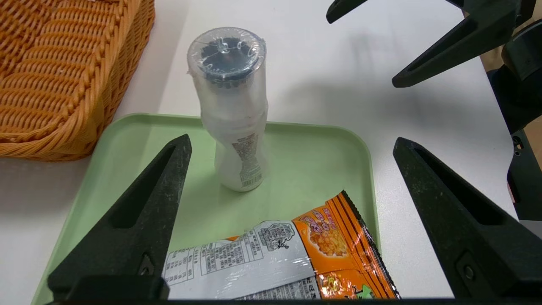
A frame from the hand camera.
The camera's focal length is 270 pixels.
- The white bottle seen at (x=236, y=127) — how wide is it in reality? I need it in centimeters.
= 4.0
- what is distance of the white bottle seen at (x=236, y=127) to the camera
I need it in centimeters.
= 15.9
